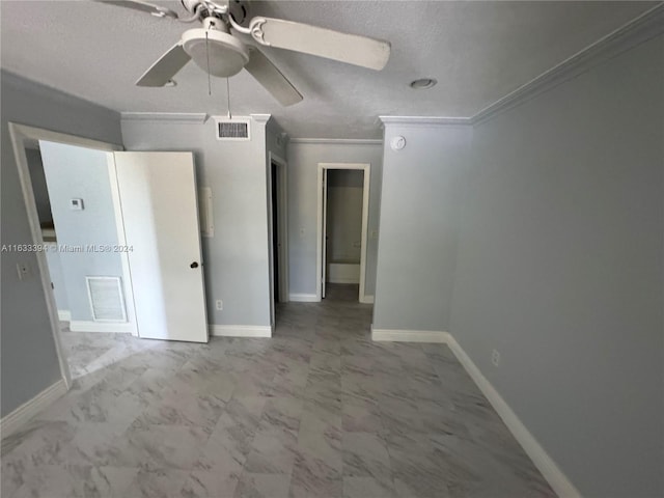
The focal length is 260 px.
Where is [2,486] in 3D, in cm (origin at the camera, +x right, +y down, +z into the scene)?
(-175, 126, 140)

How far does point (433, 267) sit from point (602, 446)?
1710 mm

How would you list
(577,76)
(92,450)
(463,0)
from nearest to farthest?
1. (463,0)
2. (577,76)
3. (92,450)

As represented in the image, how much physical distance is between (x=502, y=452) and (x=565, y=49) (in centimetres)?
229

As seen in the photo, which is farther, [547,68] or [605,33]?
[547,68]

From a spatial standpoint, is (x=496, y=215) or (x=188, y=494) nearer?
(x=188, y=494)

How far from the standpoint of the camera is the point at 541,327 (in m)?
1.60

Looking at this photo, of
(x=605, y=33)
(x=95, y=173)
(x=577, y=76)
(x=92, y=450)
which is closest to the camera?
(x=605, y=33)

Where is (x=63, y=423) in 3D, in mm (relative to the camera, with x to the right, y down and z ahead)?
(-1848, 1205, 1814)

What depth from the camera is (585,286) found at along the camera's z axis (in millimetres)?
1317

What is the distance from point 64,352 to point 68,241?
1267 millimetres

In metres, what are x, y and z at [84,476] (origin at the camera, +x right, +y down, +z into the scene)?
(-1.39, 1.28, 1.47)

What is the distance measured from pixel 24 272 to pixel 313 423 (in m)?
2.23

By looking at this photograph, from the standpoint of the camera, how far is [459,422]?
6.19 ft

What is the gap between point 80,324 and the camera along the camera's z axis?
2.95 meters

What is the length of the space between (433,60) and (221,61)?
1083mm

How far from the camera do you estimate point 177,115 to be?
8.09 ft

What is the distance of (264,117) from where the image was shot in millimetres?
2430

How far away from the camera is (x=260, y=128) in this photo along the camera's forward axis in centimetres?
251

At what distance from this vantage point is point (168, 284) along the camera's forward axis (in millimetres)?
2703

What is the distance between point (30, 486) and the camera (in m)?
1.42

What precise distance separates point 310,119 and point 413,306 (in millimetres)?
2189

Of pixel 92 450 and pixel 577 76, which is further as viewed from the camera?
pixel 92 450
